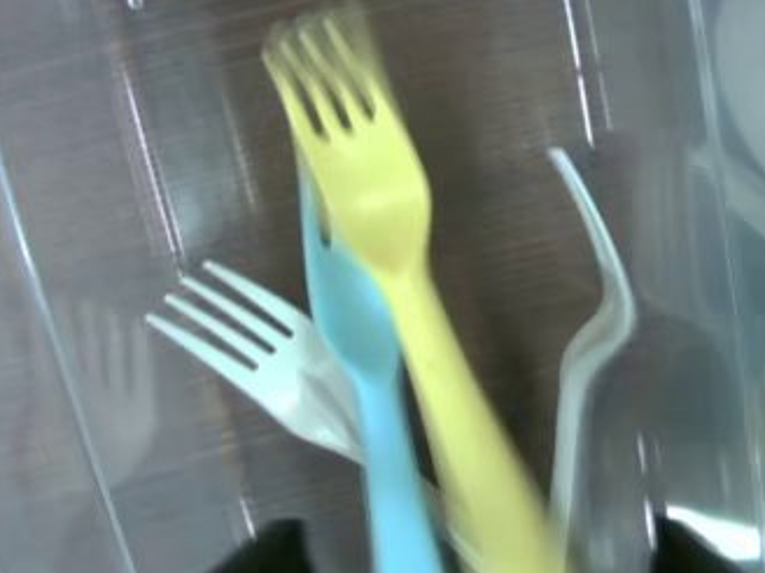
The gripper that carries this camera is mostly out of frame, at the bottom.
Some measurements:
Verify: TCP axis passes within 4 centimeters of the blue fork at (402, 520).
No.

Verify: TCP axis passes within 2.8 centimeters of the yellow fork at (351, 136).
No.

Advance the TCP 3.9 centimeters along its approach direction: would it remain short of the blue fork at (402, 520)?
Yes.

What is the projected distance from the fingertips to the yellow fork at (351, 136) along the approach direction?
10.8 centimeters in the pointing direction.

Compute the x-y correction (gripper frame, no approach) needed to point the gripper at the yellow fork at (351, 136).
It's 3.1 centimeters to the left and 2.6 centimeters up.

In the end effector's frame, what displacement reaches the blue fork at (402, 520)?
The TCP reaches the blue fork at (402, 520) after a tool-frame translation of 2.1 centimeters to the left, 6.9 centimeters down and 8.0 centimeters forward.

